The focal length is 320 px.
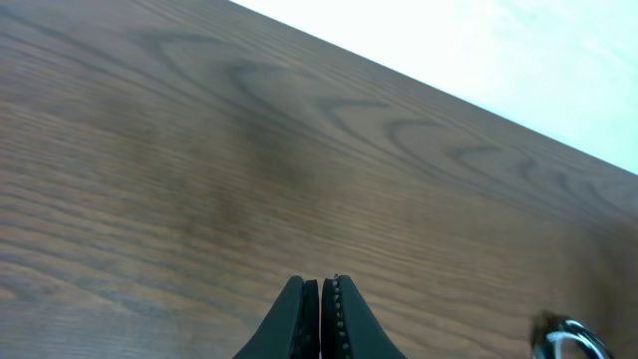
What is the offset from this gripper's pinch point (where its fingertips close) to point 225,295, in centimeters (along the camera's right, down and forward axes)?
(-8.0, 6.4, 17.9)

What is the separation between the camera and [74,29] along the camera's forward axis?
302 mm

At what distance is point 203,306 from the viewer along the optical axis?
26.5 cm

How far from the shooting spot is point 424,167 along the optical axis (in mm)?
415

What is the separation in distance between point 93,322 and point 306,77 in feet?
1.030

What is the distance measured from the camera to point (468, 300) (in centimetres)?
37.0

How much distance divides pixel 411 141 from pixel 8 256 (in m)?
0.405

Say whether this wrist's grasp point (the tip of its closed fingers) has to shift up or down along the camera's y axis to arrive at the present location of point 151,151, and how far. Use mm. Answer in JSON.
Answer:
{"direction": "up", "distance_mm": 60}

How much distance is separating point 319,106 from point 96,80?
223mm

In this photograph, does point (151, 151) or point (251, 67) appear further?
point (251, 67)

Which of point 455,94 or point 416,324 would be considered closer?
point 416,324

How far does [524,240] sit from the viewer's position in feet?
1.448

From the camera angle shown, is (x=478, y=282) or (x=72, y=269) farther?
(x=478, y=282)

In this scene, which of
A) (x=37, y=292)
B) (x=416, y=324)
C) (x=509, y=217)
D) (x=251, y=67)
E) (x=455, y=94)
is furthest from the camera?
(x=455, y=94)

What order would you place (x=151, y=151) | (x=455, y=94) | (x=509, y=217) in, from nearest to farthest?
1. (x=151, y=151)
2. (x=509, y=217)
3. (x=455, y=94)

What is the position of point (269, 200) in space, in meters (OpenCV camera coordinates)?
(-0.051, 0.021, 0.319)

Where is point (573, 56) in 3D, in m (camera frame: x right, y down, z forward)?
(0.316, -0.155, 0.401)

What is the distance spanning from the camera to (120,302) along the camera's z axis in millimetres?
244

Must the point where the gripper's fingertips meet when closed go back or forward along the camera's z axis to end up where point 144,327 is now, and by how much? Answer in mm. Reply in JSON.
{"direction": "forward", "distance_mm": 149}

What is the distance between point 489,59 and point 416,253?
273mm

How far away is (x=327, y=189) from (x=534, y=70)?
0.330m

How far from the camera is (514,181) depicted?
18.79 inches

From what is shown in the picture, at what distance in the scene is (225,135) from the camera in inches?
12.79

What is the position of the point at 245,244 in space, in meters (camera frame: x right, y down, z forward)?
(-0.069, 0.059, 0.295)

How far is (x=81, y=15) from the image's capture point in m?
0.309

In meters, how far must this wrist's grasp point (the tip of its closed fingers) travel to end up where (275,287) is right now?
0.211

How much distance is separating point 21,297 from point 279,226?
0.638 feet
